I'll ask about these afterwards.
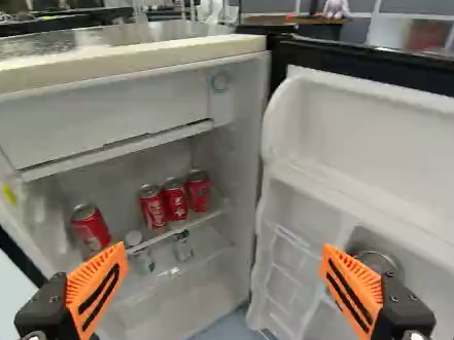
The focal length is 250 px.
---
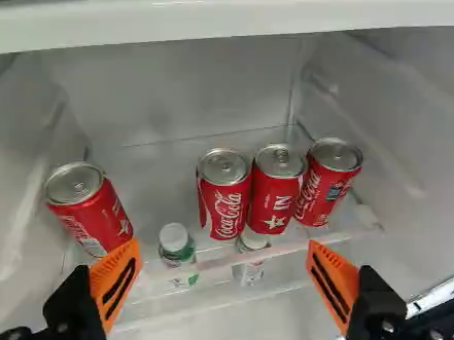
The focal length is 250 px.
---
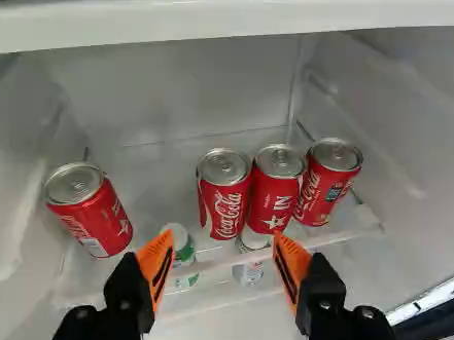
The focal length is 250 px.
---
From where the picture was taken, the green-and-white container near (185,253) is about 34.2 centimeters away.
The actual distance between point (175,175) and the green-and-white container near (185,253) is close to 17.8 centimeters.
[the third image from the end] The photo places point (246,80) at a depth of 45.1 centimeters.
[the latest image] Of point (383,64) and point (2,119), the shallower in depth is point (2,119).
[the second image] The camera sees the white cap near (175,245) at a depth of 33.2 centimeters.
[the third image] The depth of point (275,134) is 49.8 centimeters.
